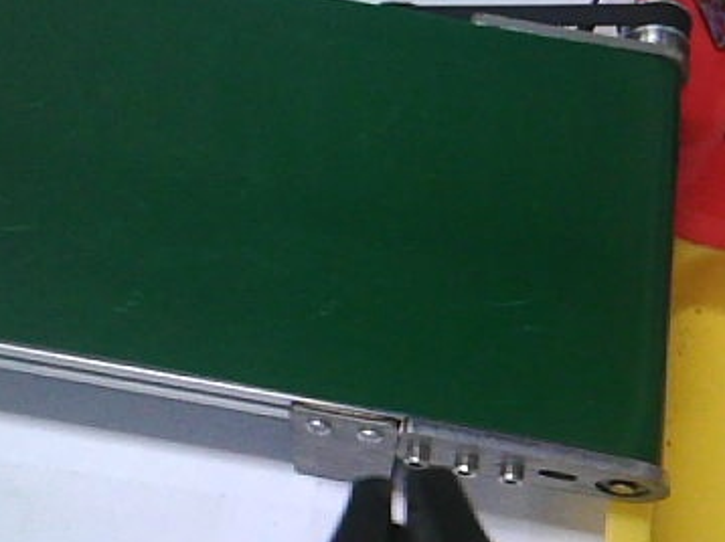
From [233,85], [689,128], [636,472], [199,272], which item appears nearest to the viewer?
[636,472]

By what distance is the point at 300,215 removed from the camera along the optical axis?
0.320 meters

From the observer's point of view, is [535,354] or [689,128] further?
[689,128]

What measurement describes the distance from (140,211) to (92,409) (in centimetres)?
8.4

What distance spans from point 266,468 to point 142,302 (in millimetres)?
86

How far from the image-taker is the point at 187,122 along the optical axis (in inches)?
13.09

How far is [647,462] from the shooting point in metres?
0.288

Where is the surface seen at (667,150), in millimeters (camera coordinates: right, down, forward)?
(103, -41, 336)

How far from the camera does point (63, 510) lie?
0.345m

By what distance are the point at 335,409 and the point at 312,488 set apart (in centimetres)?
7.0

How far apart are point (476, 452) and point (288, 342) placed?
0.213 ft

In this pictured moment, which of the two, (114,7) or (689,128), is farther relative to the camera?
(689,128)

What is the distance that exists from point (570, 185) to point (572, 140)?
0.057 feet

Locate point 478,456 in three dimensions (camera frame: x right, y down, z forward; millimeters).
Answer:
(35, 55, 295)

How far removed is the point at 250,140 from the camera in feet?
1.085

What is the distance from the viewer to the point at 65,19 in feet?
1.139

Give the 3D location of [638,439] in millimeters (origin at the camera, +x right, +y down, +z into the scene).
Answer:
(81, 50, 291)

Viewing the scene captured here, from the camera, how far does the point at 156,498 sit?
34.9 centimetres

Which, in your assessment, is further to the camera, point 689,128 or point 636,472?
point 689,128

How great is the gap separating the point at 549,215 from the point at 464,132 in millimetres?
41

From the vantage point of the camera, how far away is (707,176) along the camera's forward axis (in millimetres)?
412

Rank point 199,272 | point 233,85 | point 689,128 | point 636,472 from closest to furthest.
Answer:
point 636,472 < point 199,272 < point 233,85 < point 689,128

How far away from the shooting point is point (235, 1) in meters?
0.353
